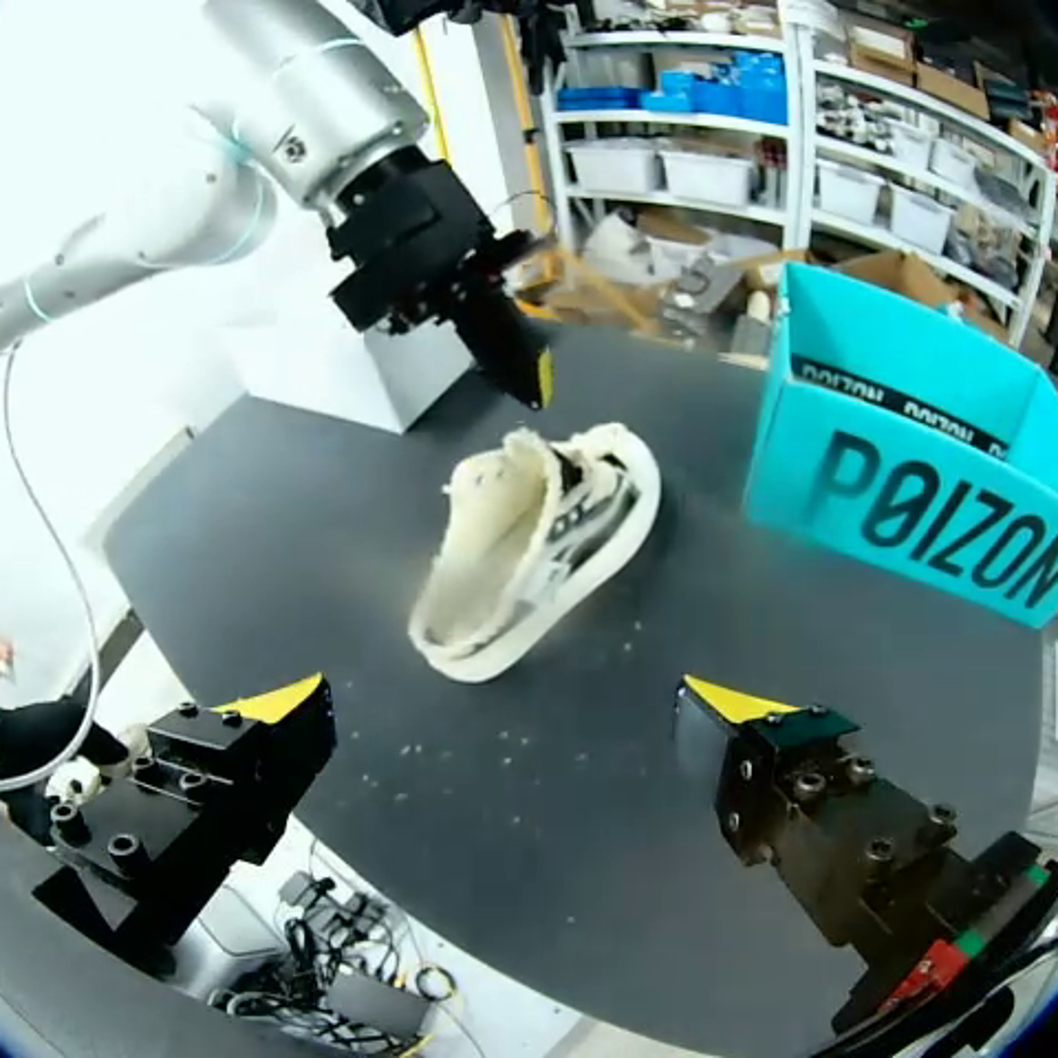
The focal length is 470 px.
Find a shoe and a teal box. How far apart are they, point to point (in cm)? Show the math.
Shoe: at (545, 519), depth ≈ 29.0 cm
Teal box: at (860, 419), depth ≈ 25.2 cm
Offset in the image plane ≈ 23.5 cm
Depth offset = 29.0 − 25.2 = 3.8 cm
Total distance = √(offset in the image plane² + depth offset²) = √(23.5² + 3.8²) = 23.8 cm
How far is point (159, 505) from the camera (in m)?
0.561
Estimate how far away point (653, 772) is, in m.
0.273
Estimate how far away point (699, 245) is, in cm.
183.7
